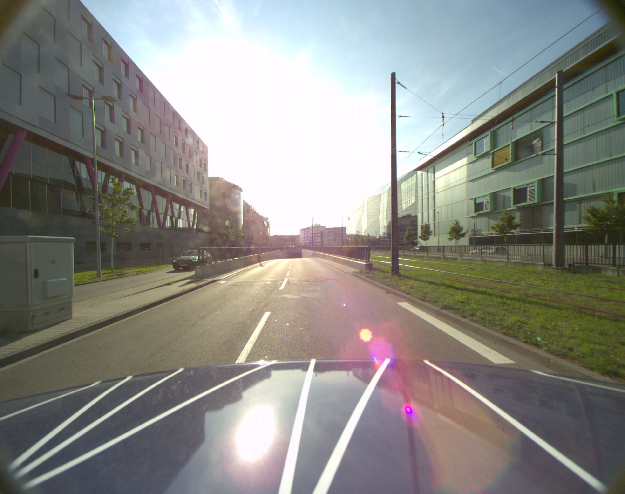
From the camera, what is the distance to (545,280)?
910cm

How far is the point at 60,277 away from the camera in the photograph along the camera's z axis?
460 centimetres

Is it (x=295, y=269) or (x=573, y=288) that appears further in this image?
(x=295, y=269)

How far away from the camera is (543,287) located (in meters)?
7.66

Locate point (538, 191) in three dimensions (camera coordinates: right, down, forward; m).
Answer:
(32.10, -8.24, 31.38)

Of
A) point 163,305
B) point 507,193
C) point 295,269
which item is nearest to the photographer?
point 163,305

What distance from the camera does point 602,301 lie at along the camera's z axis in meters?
5.76

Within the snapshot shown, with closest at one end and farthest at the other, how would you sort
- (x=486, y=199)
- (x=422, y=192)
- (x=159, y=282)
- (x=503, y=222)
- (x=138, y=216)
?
1. (x=159, y=282)
2. (x=503, y=222)
3. (x=138, y=216)
4. (x=486, y=199)
5. (x=422, y=192)

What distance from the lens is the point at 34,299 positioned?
4.15 m

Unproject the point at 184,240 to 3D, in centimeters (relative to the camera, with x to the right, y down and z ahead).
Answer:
(-2610, -184, 4425)

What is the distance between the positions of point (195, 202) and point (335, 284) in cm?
4951

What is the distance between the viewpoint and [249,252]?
25.1 meters

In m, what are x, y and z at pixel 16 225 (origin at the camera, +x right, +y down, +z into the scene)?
(-24.04, -1.96, 17.78)

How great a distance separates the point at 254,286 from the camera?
9944 mm

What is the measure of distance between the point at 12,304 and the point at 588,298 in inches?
523

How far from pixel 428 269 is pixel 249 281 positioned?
10.9 metres

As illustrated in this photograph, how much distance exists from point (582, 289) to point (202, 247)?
58.1 meters

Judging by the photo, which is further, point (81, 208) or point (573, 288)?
point (81, 208)

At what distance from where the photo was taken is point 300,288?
9.07 metres

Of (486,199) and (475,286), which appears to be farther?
(486,199)

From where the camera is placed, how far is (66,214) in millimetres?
22833

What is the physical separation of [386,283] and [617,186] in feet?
114

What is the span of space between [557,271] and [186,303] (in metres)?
16.3
